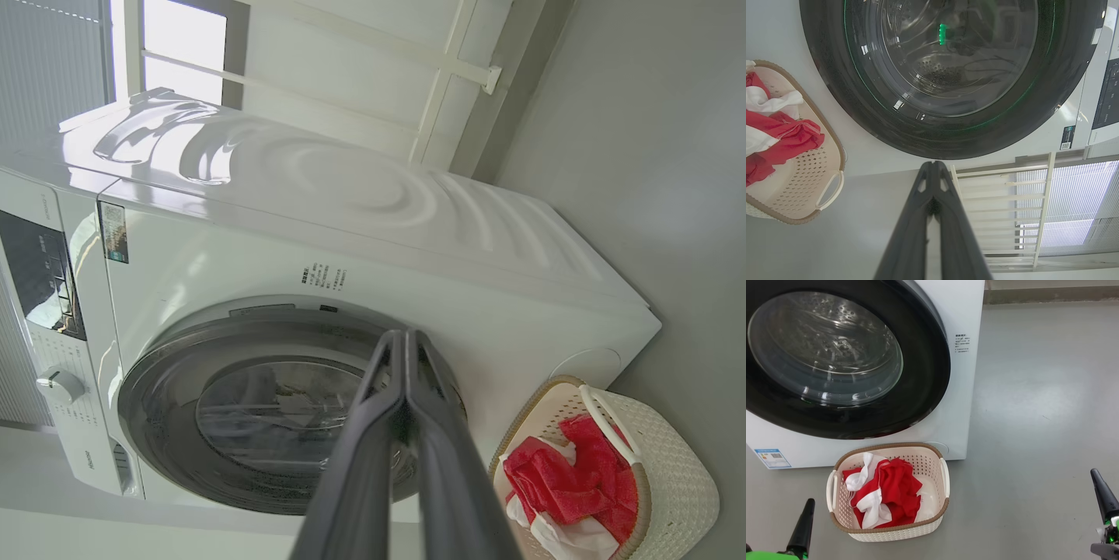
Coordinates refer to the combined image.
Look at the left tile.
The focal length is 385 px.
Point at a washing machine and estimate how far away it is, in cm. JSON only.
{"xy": [377, 226], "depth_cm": 48.2}
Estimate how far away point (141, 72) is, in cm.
104.8
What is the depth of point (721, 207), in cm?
46.0
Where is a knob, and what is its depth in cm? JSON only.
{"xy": [60, 386], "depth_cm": 48.8}
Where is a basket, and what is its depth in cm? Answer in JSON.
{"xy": [674, 474], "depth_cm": 38.2}
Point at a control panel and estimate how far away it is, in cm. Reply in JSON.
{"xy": [43, 273], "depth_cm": 40.9}
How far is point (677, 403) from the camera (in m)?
0.466
